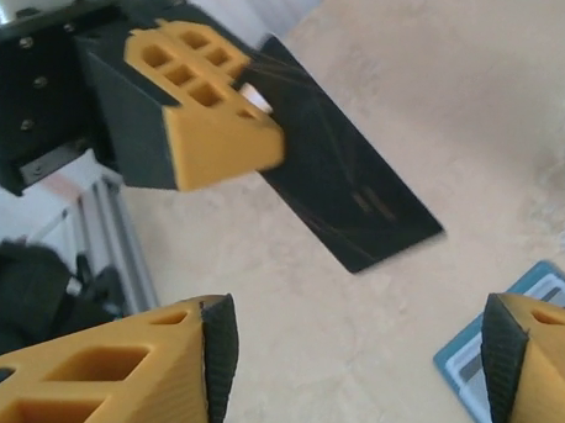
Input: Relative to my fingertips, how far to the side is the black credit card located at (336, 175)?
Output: Left: 0.9cm
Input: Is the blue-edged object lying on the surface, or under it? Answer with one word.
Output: On
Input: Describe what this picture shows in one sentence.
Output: A black and orange gripper at the upper left holds a flat black rectangle above a beige tabletop, with orange and black gripper fingers at the bottom corners and a blue and grey object partly visible at the right.
